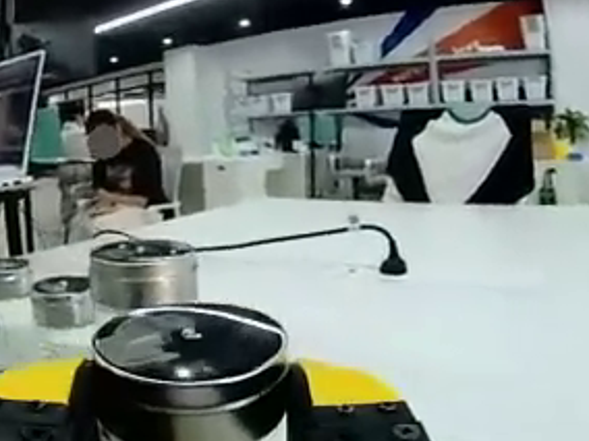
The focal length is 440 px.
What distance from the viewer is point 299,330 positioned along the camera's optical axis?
0.401 meters

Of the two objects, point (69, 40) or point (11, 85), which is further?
point (69, 40)

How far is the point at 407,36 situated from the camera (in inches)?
202.74

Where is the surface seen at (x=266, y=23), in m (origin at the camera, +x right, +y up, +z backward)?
(-0.297, 2.637, -5.474)

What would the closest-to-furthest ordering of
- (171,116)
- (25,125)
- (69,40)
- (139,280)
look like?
(139,280) → (25,125) → (69,40) → (171,116)

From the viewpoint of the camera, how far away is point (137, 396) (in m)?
0.092

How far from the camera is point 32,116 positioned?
65.6 centimetres

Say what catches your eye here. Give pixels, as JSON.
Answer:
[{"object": "black cable", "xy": [393, 263]}]

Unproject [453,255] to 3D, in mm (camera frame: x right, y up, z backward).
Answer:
(238, -56, -621)

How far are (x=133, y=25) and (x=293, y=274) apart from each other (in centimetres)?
547.2

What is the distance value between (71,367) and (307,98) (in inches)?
161.17

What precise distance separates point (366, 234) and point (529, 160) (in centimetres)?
55.7

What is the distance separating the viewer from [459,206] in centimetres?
103.1

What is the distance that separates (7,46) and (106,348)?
945mm

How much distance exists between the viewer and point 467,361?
32.5 cm

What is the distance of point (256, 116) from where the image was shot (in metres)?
5.669

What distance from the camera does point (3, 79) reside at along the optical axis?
0.698 meters

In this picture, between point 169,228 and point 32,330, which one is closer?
point 32,330
